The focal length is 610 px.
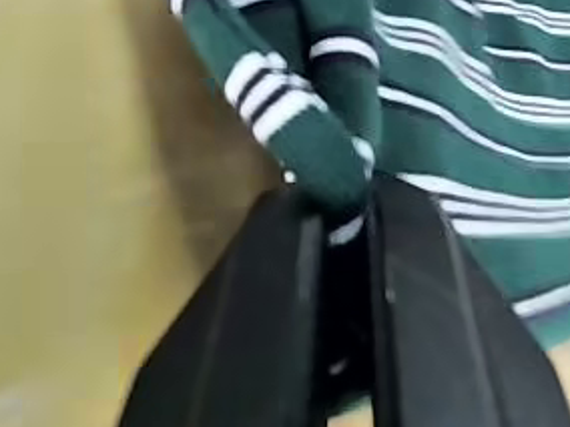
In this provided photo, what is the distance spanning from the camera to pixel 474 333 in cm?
6.5

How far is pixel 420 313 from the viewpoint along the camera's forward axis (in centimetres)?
6.6

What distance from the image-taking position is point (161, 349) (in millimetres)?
68

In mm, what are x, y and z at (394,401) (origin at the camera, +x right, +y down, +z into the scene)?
(10, 18, 60)

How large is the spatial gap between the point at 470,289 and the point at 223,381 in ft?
0.094

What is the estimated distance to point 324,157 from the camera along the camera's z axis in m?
0.084

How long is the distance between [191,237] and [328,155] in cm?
5.2

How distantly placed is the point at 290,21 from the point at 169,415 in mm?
69

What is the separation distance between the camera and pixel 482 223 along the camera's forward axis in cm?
17.6

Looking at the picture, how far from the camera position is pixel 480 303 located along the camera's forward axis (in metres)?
0.068

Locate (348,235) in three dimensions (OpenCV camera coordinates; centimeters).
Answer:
(0.9, 0.3, 8.3)

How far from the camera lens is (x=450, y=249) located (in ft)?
0.240

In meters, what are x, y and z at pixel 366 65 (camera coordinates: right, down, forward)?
(0.014, -0.026, 0.104)

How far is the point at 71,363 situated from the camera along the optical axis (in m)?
0.111

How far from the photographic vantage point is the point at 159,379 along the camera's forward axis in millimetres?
66

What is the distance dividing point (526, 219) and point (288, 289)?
14.6cm
